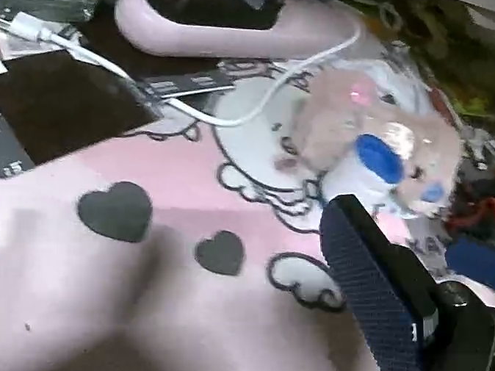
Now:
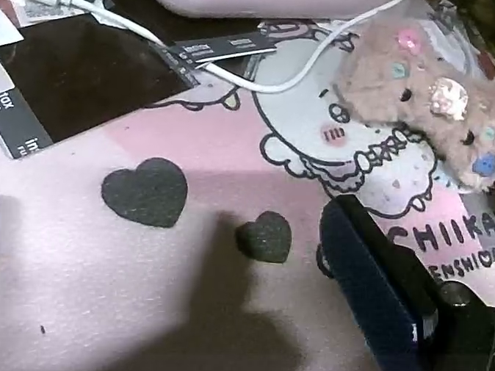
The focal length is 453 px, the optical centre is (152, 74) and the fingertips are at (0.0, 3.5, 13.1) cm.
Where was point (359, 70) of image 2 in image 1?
[311, 106]
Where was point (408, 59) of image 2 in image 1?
[358, 96]
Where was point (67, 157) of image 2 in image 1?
[46, 179]
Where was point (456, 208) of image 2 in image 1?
[400, 232]
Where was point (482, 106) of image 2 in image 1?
[426, 141]
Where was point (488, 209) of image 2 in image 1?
[431, 233]
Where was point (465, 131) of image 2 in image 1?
[413, 166]
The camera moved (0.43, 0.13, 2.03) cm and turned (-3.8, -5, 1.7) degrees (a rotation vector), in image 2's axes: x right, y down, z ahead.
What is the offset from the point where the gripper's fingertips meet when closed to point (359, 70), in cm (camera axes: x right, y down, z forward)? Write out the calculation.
In image 1: (311, 106)
Lens distortion: too large to triangulate
Depth ~ 18.7 cm
Right of the camera ~ 9.2 cm
Down from the camera ~ -0.2 cm
Offset = (right, down, depth) - fingertips = (9.2, -0.2, 18.7) - (0.0, 3.5, 13.1) = (9.2, -3.7, 5.6) cm
Between the fingers? no
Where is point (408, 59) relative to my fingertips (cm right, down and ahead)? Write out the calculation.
In image 1: (358, 96)
Lens distortion: too large to triangulate
Depth ~ 17.6 cm
Right of the camera ~ 11.3 cm
Down from the camera ~ -0.7 cm
Offset = (right, down, depth) - fingertips = (11.3, -0.7, 17.6) - (0.0, 3.5, 13.1) = (11.3, -4.2, 4.5) cm
Between the fingers? no
